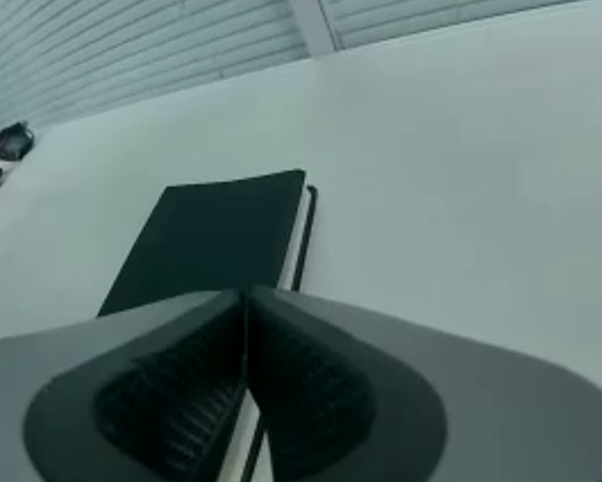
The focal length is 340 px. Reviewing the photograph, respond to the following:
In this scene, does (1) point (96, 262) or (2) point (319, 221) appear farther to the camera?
(1) point (96, 262)

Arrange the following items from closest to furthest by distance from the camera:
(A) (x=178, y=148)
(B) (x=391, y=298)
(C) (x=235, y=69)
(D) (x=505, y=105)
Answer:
1. (B) (x=391, y=298)
2. (D) (x=505, y=105)
3. (A) (x=178, y=148)
4. (C) (x=235, y=69)

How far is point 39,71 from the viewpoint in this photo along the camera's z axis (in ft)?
1.692

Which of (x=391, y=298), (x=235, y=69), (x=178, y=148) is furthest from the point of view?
(x=235, y=69)

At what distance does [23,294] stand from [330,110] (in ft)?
1.301

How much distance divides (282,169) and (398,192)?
10.5 centimetres

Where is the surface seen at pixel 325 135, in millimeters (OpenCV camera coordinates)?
(25, -95, 309)

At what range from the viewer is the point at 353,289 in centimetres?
22.9

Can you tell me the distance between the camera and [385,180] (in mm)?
263

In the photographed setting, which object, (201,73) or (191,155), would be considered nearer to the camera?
(191,155)

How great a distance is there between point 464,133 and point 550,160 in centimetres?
6.8

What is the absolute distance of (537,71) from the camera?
26.0cm

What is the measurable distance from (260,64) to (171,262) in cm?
32.2

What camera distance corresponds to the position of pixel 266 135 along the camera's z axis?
33.6 cm

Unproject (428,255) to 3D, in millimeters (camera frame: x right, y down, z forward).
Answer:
(80, 12, 224)

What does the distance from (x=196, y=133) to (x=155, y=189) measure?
8.9 cm

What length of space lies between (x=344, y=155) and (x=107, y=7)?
43.7 cm

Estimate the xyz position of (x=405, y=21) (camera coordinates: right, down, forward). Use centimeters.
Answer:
(14.1, -25.8, 36.3)

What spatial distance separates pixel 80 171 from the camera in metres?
0.431

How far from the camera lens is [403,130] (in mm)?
280

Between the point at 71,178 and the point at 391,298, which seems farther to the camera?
the point at 71,178

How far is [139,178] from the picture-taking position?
0.370 metres

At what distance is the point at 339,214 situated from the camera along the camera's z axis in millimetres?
262
